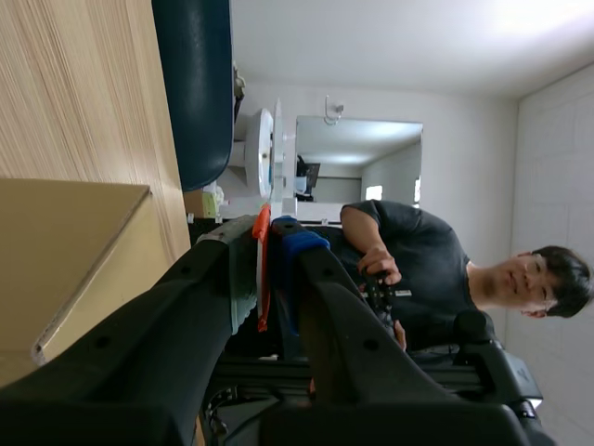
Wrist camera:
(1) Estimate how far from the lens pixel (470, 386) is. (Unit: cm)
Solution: Roughly 83.3 cm
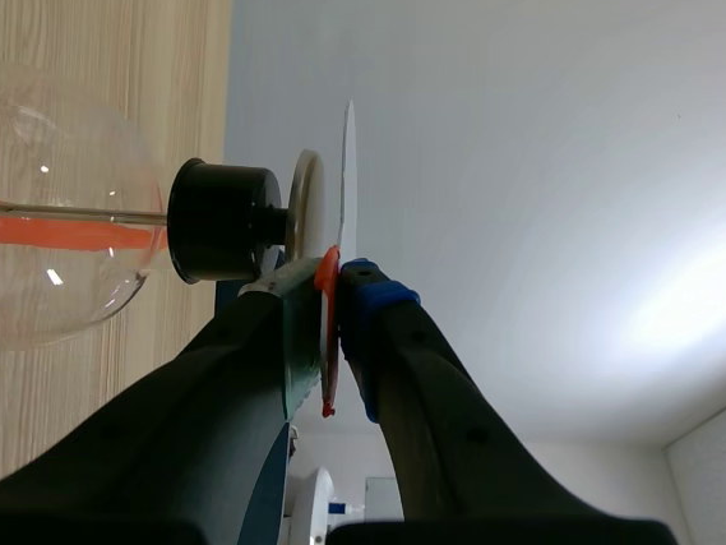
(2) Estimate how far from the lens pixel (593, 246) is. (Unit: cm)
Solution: Roughly 144.3 cm
